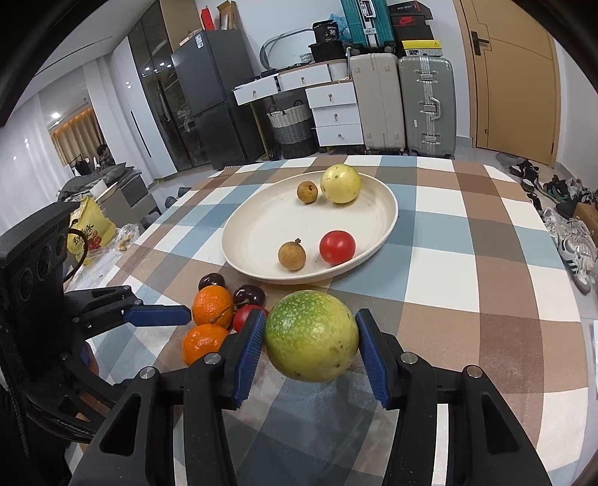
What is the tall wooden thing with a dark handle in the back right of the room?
a door

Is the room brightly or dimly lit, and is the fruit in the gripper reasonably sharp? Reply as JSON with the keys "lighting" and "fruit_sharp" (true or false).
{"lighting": "bright", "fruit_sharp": true}

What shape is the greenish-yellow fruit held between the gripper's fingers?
round

Check whether the checked tablecloth seen at <467, 261> lies at a greater depth than the white drawer chest seen at <336, 116>. Write 1 for yes and 0 for no.
0

Give an estimate of the distance between the white drawer chest seen at <336, 116> and the checked tablecloth seen at <467, 261>.
~186 centimeters

Has point <472, 123> got more than 70 centimeters of space between it and the camera? Write 1 for yes and 0 for no.
1

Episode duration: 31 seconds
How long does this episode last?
31 seconds

